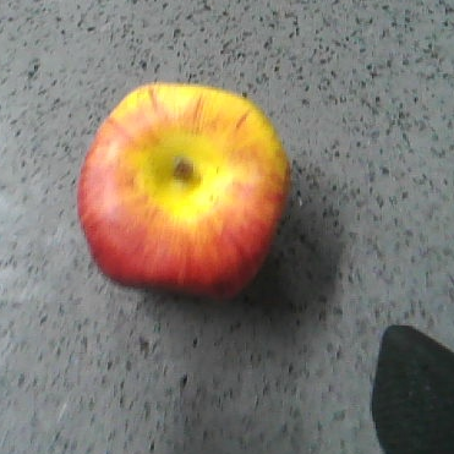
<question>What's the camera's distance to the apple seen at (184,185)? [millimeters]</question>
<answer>Close to 179 millimeters.</answer>
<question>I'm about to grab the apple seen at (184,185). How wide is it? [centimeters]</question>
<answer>Something like 6.2 centimeters.</answer>
